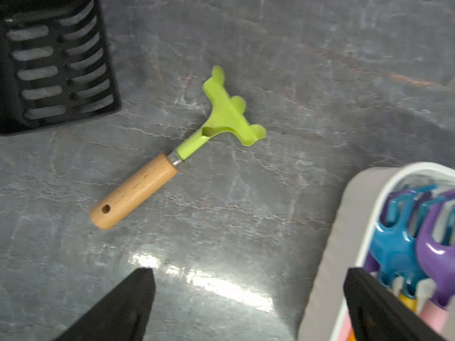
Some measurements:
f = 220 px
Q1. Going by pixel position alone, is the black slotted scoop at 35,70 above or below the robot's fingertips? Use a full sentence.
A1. The black slotted scoop at 35,70 appears above the robot's fingertips in the picture.

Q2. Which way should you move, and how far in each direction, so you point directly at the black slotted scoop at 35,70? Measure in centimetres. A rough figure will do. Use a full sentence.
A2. Aiming the tool tip at the black slotted scoop at 35,70 without moving forward requires 18 cm to the left and 7 cm up.

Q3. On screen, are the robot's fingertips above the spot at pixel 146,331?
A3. Yes.

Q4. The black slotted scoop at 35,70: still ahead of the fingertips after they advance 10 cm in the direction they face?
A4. Yes

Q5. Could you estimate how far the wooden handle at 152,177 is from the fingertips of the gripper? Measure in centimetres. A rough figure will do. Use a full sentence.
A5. The straight-line distance between the gripper tips and the wooden handle at 152,177 is 13 cm.

